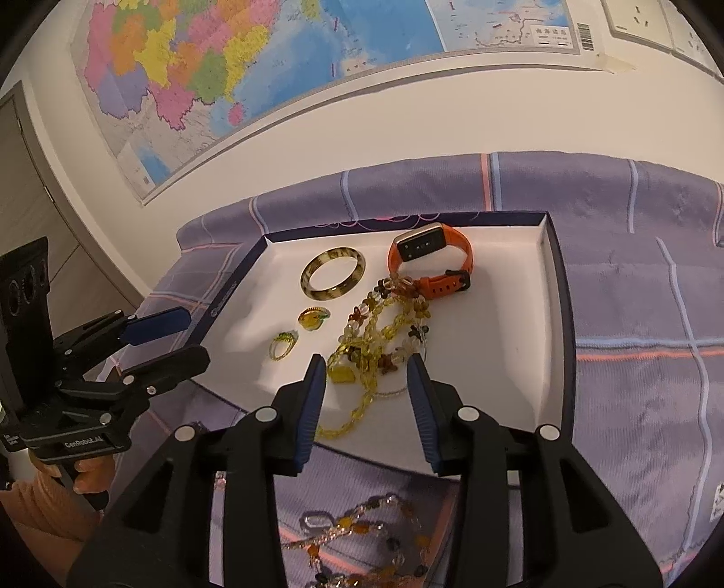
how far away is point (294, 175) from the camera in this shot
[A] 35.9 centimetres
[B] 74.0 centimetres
[A] 35.9 centimetres
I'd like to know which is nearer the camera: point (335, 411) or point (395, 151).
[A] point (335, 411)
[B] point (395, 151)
[A] point (335, 411)
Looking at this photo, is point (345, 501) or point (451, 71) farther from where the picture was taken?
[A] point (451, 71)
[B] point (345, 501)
[A] point (451, 71)
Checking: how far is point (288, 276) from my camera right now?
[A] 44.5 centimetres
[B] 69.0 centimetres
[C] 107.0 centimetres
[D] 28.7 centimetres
[D] 28.7 centimetres
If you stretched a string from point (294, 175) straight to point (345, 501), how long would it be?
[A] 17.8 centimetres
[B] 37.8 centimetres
[B] 37.8 centimetres
